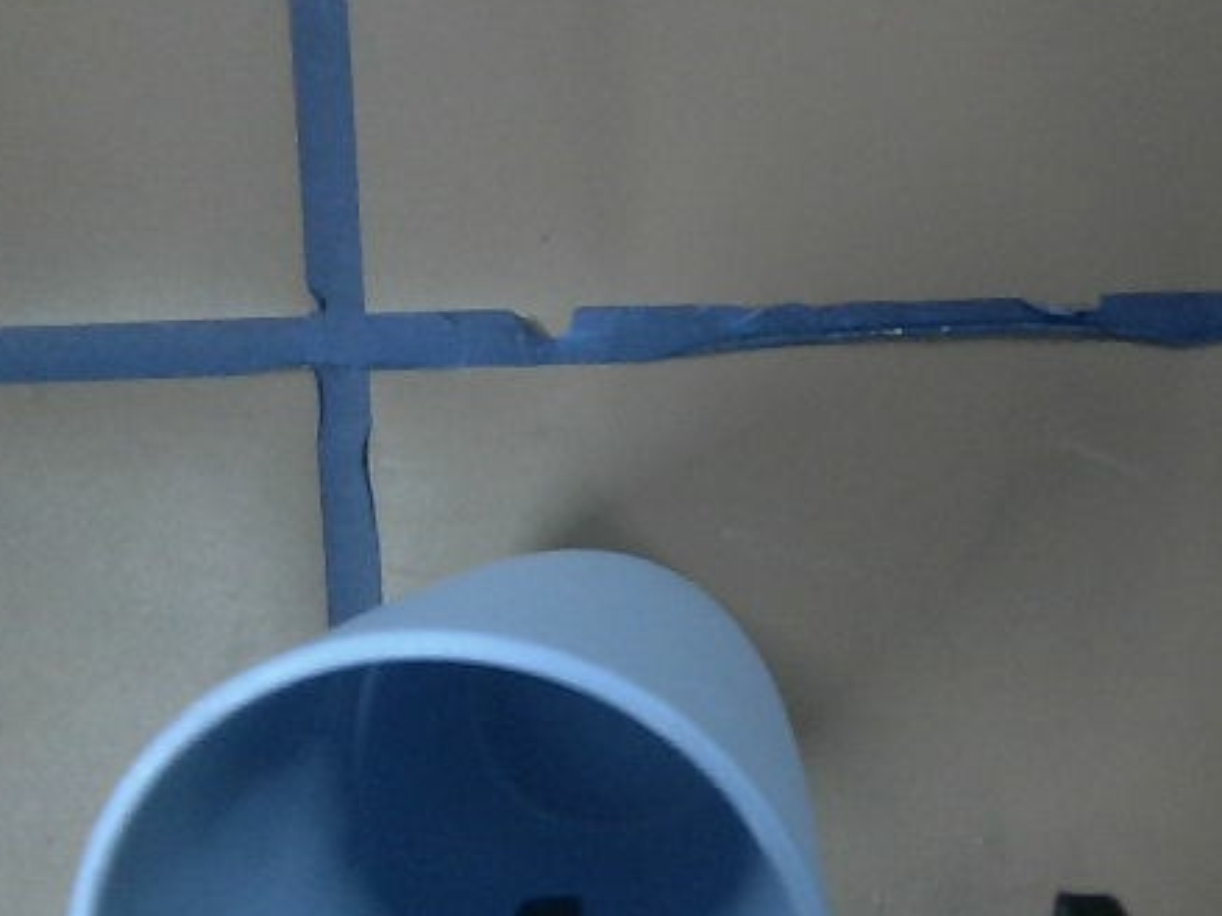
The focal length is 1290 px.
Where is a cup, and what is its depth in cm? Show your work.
Position in the image: (602, 666)
Opposite edges: (82, 858), (816, 858)
Apparent span = 816 − 82 = 734 px
Real span ≈ 7.5 cm
Depth = focal length × real span / apparent span = 1290 × 7.5 / 734 = 13.2 cm
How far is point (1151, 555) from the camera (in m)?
0.218
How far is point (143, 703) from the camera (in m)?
0.234
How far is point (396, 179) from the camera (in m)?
0.217
